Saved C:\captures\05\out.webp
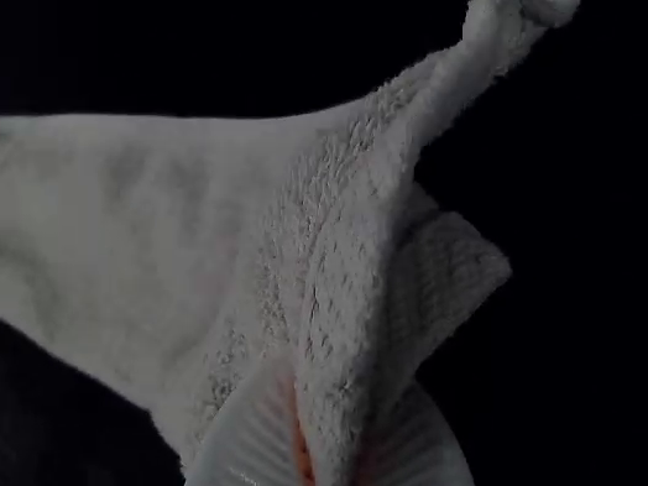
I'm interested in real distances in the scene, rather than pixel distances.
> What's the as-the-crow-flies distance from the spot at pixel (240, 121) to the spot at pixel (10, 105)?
8.2 inches
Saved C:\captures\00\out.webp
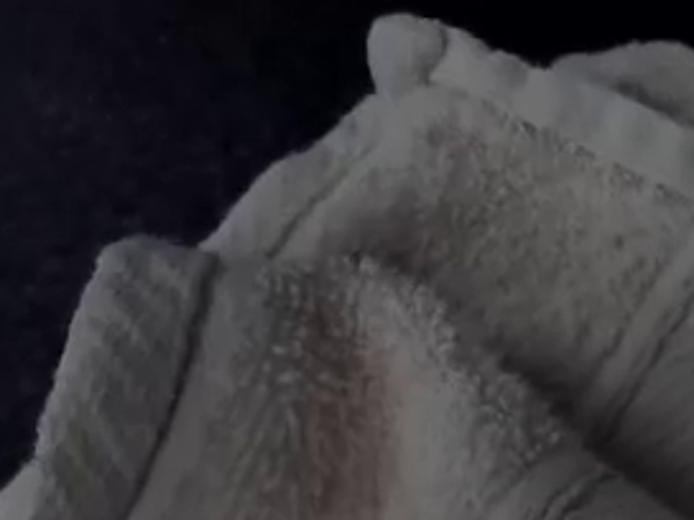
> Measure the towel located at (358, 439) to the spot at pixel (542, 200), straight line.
1.7 inches
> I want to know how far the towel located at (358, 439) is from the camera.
6.5 inches
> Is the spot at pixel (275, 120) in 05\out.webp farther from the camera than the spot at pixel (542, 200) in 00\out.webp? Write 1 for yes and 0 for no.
1
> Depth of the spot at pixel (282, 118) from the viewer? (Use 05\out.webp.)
10.2 inches
